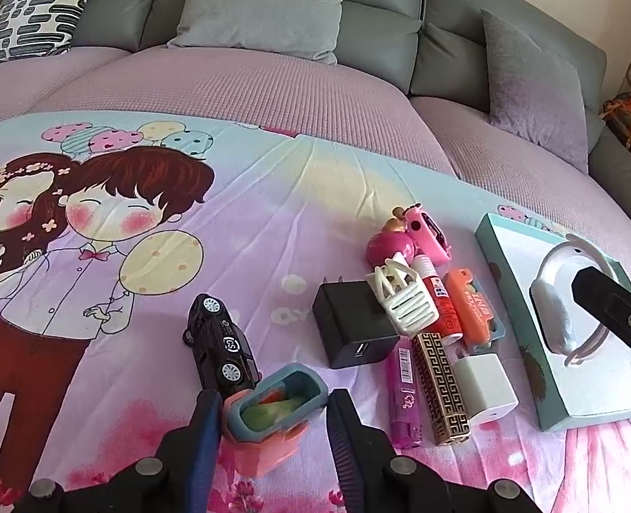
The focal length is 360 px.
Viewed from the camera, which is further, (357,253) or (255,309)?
(357,253)

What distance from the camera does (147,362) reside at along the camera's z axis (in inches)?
7.38

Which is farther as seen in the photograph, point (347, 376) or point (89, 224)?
point (89, 224)

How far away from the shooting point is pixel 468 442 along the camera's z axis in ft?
0.653

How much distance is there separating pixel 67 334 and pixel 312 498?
0.586ft

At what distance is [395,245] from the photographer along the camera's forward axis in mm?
274

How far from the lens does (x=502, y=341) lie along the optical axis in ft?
0.900

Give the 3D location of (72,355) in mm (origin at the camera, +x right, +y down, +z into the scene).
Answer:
(-147, 56, 174)

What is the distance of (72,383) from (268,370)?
0.395 feet

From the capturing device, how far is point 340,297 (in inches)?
9.07

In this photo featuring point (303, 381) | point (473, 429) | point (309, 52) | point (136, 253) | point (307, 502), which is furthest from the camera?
point (309, 52)

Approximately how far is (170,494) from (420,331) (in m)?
0.223

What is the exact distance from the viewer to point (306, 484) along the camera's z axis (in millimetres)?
160

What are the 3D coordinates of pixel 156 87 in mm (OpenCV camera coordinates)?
(-252, -293, 509)

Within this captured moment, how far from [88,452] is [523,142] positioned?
100.6 centimetres

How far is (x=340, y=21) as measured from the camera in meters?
0.829

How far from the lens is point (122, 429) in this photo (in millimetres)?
154

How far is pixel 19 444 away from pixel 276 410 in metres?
0.159

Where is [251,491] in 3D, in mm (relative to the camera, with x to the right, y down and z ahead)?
(-30, 118, 150)

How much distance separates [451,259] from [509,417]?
158 mm

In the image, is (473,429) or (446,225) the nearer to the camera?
(473,429)

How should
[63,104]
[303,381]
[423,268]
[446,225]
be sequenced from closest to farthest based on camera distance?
[303,381]
[423,268]
[446,225]
[63,104]

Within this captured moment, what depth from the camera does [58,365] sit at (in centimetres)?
16.6
